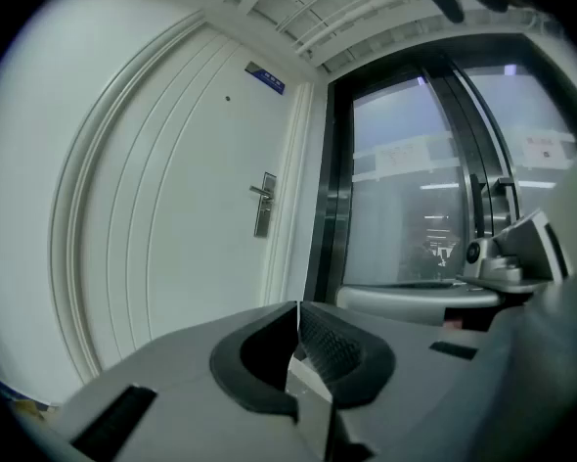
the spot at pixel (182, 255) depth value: 0.474 m
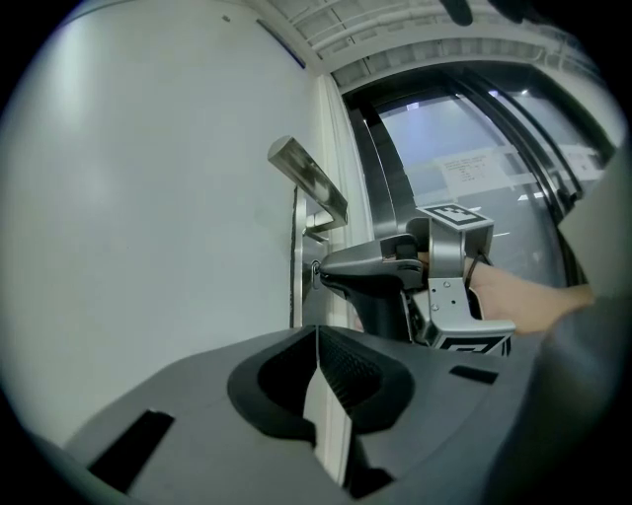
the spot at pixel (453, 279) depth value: 0.090 m
